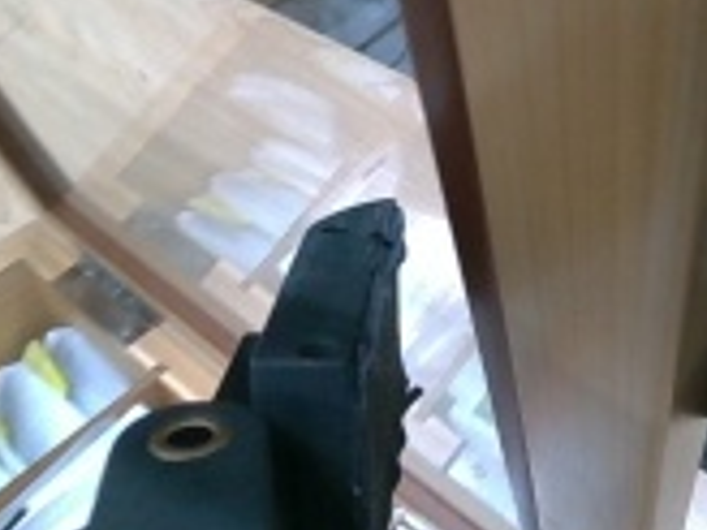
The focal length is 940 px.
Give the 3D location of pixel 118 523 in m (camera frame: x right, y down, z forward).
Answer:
(-0.014, 0.016, 0.062)

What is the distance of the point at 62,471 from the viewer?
0.264 m

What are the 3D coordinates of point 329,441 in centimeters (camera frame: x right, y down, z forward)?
(-0.2, 1.3, 7.3)

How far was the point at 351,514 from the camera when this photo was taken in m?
0.075

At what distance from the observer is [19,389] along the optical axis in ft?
1.023

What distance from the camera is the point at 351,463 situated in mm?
74

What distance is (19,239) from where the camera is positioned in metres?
0.315

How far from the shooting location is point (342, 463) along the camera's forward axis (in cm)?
7.4

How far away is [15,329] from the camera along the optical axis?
32.3 centimetres

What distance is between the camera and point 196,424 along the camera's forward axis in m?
0.071

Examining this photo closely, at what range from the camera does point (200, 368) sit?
0.276 m
